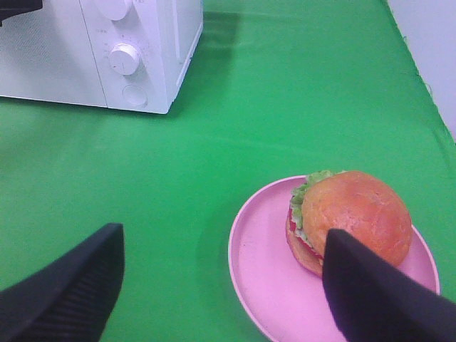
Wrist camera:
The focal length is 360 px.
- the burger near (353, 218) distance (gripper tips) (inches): 8.5
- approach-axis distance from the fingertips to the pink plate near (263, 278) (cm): 19.1
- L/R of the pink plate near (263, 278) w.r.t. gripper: right
